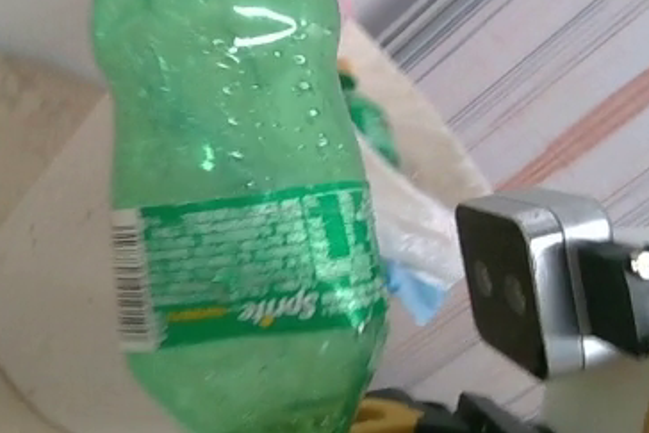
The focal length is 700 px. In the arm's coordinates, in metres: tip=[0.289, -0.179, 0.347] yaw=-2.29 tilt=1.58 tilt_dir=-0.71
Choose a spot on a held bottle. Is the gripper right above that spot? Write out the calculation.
Held bottle: at (232, 211)
Where the gripper would land: below the picture
Gap right in the picture ~ -0.008 m
Gap up in the picture ~ 0.057 m
Picture right, in the arm's axes = (cos(yaw), sin(yaw)) = (cos(-2.29), sin(-2.29)) = (-0.659, -0.752)
Picture up, in the arm's axes = (-sin(yaw), cos(yaw)) = (0.752, -0.659)
Move = gap right * picture right + gap up * picture up = -0.008 * (-0.659, -0.752) + 0.057 * (0.752, -0.659) = (0.048, -0.032) m
Goal = tip + move = (0.289, -0.179) + (0.048, -0.032) = (0.337, -0.211) m
Length of the move = sqrt(0.048**2 + (-0.032)**2) = 0.058 m
Lined up (within 0.02 m)? 0.058 >= 0.02, so no
